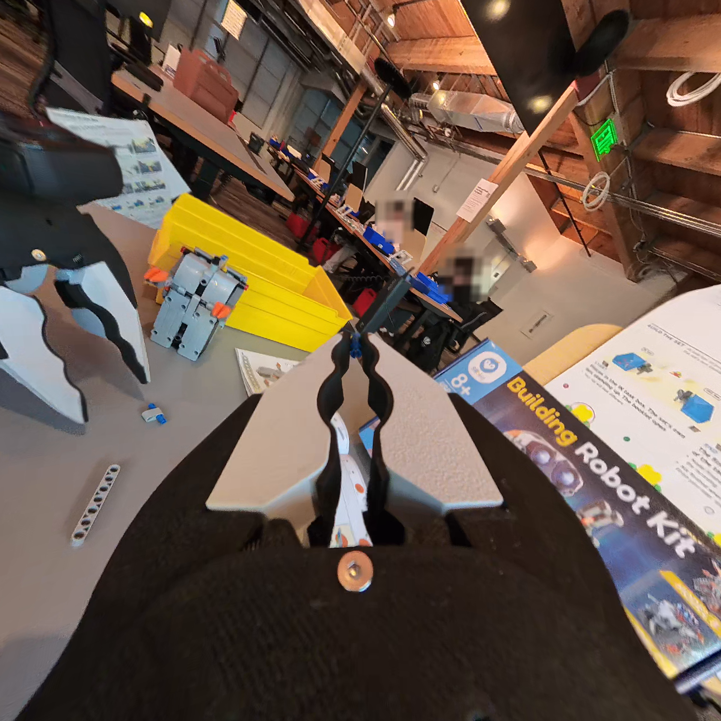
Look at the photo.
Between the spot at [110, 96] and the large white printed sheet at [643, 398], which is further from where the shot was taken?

spot at [110, 96]

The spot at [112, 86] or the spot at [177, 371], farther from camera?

spot at [112, 86]

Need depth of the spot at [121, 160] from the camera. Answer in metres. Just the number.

1.17

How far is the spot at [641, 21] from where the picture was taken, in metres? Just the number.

2.60

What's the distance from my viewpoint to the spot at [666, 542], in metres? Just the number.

0.25

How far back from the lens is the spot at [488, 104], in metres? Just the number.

3.90

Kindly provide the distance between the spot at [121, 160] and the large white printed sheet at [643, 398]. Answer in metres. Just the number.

1.71

